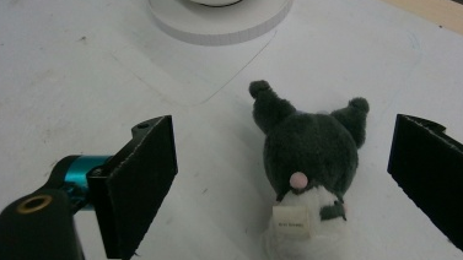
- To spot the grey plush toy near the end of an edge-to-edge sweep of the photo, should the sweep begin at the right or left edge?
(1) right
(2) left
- (2) left
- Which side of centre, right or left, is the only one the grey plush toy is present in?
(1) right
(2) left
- (1) right
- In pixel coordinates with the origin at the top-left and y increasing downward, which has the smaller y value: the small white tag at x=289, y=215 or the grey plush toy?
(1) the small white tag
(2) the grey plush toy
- (2) the grey plush toy
